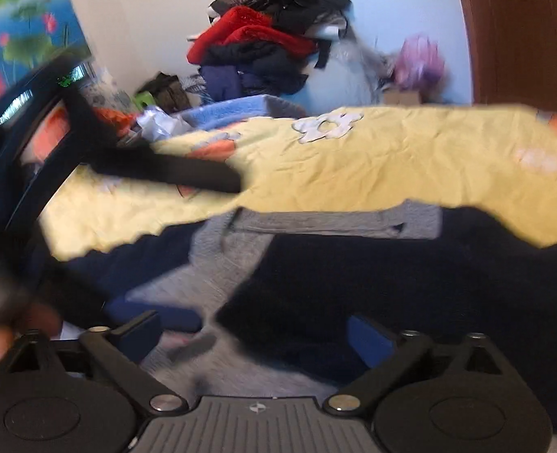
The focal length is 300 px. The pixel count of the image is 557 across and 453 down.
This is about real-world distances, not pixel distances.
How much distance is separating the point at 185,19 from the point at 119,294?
2500 mm

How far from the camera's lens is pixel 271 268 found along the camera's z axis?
225 millimetres

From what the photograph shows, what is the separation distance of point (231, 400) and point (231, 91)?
1.51 metres

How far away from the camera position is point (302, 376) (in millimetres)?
149

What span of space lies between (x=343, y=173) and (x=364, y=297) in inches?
6.43

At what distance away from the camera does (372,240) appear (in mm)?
222

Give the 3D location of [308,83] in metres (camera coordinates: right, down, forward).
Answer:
(0.166, -0.749, 1.462)

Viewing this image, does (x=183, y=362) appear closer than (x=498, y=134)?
Yes

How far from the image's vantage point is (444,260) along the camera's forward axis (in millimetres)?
185

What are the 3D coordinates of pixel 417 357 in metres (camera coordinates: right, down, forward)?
(0.040, 0.036, 0.073)

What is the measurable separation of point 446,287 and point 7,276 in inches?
9.37

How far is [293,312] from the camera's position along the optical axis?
188mm

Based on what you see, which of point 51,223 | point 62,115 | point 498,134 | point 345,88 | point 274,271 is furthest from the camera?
point 345,88

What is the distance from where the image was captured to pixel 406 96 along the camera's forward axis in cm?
149.2

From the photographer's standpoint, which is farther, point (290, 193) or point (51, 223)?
point (51, 223)

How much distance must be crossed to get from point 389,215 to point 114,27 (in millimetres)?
2916

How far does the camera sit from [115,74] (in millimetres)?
2111

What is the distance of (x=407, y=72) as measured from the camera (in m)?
1.45

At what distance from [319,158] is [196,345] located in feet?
0.82

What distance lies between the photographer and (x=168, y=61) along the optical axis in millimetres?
2254

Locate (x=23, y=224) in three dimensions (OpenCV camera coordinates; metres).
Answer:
(-0.106, -0.002, 0.093)

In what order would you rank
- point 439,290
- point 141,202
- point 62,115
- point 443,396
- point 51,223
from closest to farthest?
point 443,396, point 62,115, point 439,290, point 141,202, point 51,223

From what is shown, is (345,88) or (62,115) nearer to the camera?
(62,115)
